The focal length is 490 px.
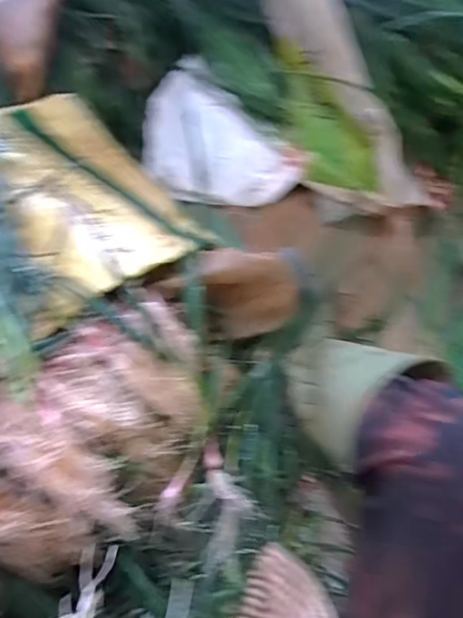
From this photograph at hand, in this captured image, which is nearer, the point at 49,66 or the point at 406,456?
the point at 406,456

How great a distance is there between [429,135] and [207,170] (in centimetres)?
36.4

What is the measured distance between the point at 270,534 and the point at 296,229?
0.474 meters

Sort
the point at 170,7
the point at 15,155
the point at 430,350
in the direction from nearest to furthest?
the point at 15,155
the point at 430,350
the point at 170,7

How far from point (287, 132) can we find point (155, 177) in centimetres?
23.8

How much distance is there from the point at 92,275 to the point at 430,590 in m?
0.428

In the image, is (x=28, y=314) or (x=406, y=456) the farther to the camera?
(x=28, y=314)

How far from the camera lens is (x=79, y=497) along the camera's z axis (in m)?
0.412

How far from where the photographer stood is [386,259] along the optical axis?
2.569 feet

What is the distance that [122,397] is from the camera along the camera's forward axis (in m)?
0.502

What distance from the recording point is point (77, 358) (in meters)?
0.495

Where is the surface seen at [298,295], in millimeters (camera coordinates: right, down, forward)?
(90, -19, 659)

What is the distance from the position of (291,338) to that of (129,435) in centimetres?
27.6

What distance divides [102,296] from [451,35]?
0.576m

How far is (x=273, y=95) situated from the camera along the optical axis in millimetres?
836

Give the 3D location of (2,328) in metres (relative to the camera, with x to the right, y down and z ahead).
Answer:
(-0.214, 0.018, 0.461)

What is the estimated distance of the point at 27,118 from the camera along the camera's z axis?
2.533 feet

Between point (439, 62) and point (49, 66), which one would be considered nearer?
point (439, 62)

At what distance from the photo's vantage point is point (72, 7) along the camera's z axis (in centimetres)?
82.6

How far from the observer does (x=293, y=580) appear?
0.447 meters

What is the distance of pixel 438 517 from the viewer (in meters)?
0.290

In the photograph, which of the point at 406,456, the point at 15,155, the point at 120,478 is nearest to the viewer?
the point at 406,456

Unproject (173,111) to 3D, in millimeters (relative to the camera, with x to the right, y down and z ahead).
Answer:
(-105, -357, 891)
